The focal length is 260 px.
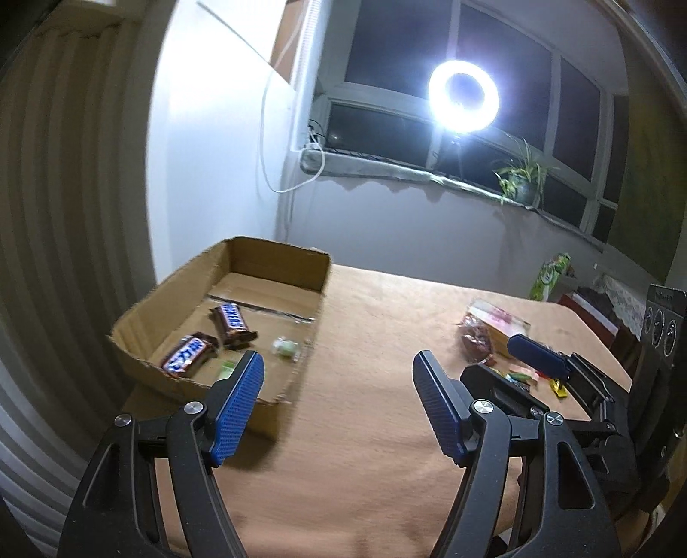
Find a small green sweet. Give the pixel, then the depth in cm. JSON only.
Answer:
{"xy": [284, 346], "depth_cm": 27.2}

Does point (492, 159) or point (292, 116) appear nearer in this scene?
point (292, 116)

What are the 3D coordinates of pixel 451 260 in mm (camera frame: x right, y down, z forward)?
(414, -92, 899)

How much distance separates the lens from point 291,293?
0.371 m

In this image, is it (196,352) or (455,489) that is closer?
(455,489)

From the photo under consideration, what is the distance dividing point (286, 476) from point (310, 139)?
1.145m

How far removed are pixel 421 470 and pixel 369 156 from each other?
1.544 metres

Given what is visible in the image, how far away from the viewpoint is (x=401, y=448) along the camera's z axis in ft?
0.622

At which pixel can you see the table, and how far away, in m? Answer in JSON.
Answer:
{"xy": [378, 421], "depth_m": 0.214}

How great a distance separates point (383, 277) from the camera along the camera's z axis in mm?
472

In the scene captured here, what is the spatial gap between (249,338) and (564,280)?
3.930ft

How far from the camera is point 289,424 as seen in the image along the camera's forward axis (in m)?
0.199

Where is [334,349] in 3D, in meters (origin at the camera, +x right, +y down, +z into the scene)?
(-0.004, 0.072, 0.293)

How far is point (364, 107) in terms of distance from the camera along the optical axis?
4.222ft

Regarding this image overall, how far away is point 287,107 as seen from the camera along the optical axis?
0.619 m

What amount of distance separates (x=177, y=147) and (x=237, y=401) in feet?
0.873

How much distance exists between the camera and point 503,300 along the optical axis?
0.477m

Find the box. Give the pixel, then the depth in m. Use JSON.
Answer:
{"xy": [275, 275], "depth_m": 0.388}

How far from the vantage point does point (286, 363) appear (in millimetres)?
255

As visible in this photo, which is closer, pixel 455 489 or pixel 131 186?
pixel 455 489
